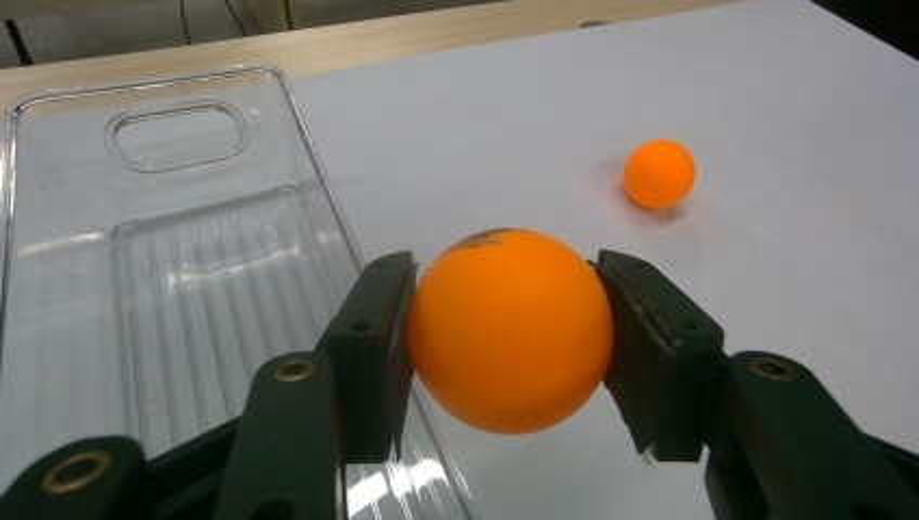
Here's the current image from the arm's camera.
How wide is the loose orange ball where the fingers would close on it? That'd be about 3.8 centimeters.
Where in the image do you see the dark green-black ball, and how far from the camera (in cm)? I can't tell, because I don't see any dark green-black ball.
